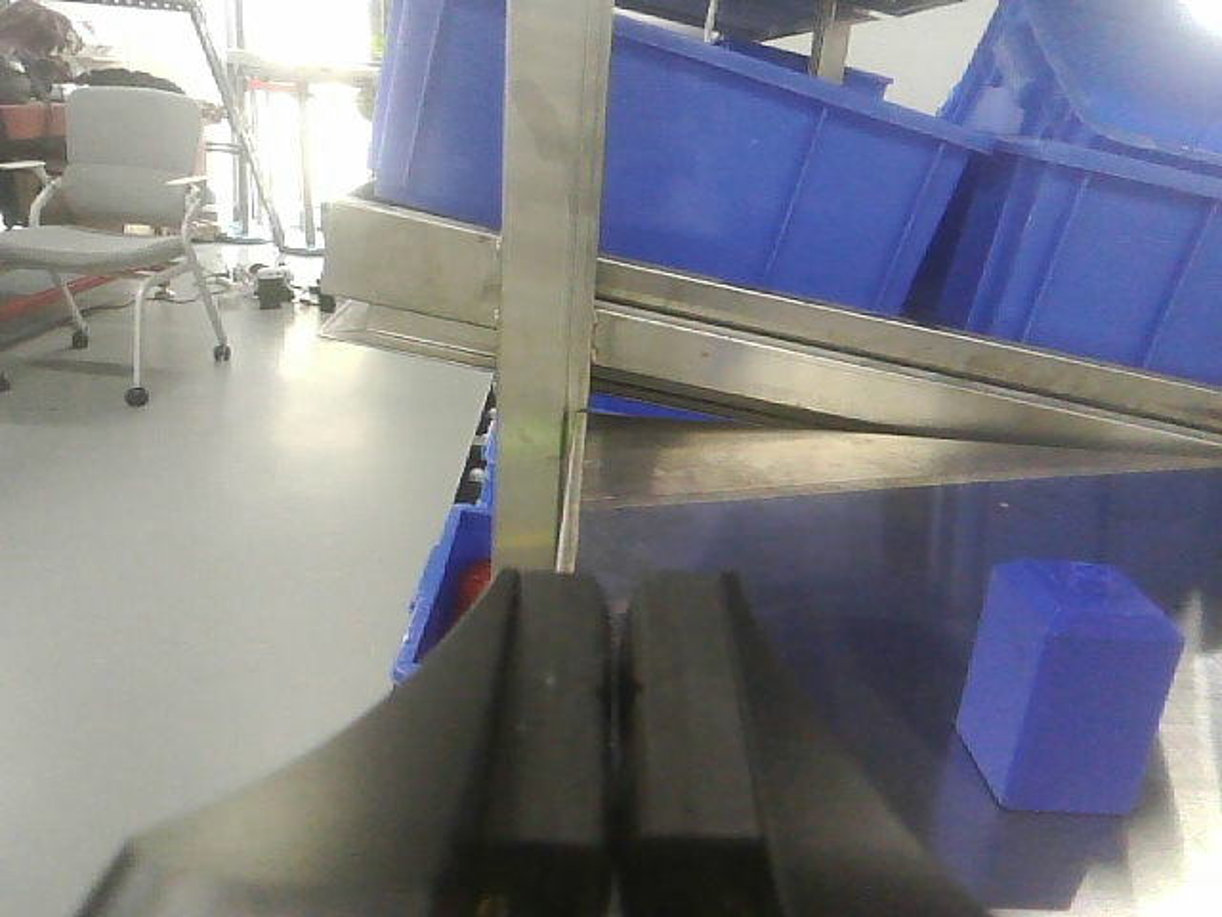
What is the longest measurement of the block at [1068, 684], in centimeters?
8 cm
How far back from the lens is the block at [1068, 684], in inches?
12 in
